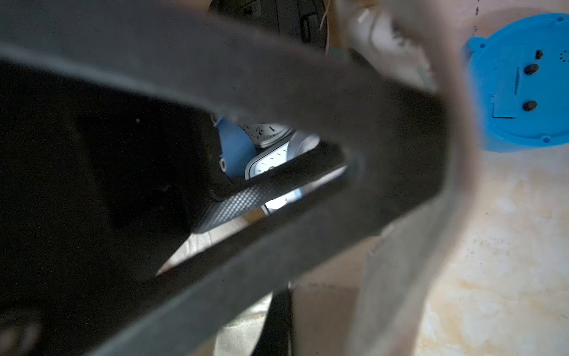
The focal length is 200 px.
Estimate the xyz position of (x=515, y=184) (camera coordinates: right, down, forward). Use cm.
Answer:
(23.3, 0.9, 20.1)

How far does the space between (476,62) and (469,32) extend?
0.066m

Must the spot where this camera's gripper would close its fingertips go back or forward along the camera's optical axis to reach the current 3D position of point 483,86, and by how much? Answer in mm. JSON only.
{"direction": "forward", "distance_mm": 90}

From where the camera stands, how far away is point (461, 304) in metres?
0.209

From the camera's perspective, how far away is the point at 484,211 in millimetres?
207

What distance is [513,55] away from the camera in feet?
0.591

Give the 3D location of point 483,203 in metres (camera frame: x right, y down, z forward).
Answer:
(0.206, 0.027, 0.208)

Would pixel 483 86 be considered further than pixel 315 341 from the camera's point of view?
Yes

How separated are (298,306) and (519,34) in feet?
0.934

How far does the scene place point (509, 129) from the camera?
0.589 ft

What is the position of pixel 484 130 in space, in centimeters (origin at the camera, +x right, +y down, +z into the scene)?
(18.4, -3.9, 18.4)

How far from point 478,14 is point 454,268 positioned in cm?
26.3

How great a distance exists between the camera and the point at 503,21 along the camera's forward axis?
0.706 ft

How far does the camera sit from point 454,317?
0.688ft

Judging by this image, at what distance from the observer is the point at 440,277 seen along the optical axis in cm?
21.4

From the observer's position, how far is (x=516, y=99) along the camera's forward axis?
178 millimetres

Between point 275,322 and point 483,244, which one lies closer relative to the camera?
point 275,322

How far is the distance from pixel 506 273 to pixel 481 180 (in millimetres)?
89

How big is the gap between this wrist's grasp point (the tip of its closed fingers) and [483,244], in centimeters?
23.3

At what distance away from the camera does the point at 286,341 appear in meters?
0.062

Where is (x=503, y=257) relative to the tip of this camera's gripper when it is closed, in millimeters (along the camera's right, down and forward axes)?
(219, 27, 105)

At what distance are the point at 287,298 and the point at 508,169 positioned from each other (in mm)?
264

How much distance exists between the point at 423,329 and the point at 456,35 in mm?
308
